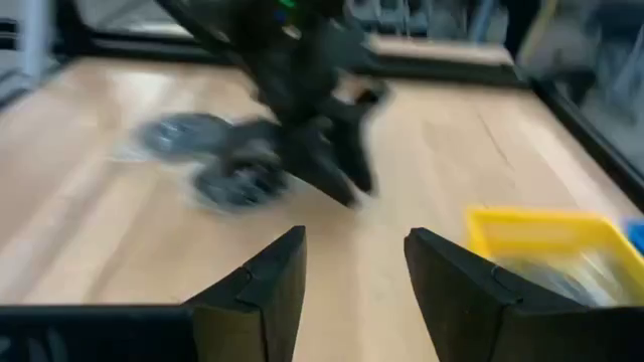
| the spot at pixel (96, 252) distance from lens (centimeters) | 26 |
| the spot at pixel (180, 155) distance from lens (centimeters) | 35 |
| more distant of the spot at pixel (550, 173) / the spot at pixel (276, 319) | spot at pixel (550, 173) |
